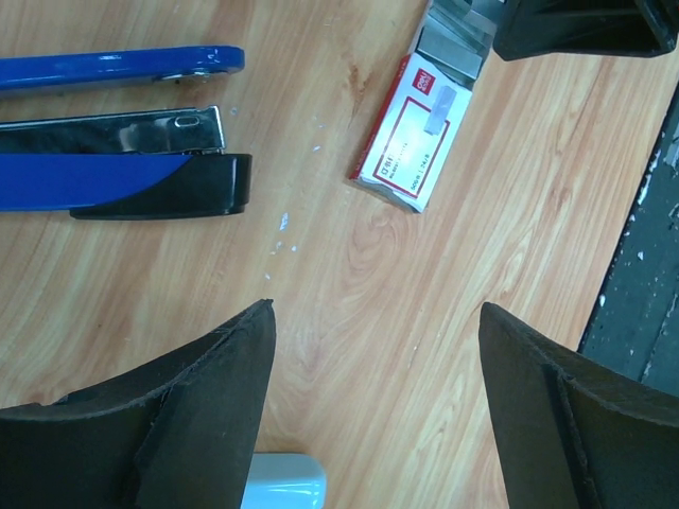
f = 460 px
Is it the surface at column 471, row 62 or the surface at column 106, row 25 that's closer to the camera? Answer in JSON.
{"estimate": "surface at column 106, row 25"}
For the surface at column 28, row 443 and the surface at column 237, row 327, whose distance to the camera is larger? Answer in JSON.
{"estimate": "surface at column 237, row 327"}
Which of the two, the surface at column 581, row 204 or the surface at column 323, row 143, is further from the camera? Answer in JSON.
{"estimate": "surface at column 581, row 204"}
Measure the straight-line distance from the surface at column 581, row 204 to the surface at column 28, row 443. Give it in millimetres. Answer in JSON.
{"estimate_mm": 297}
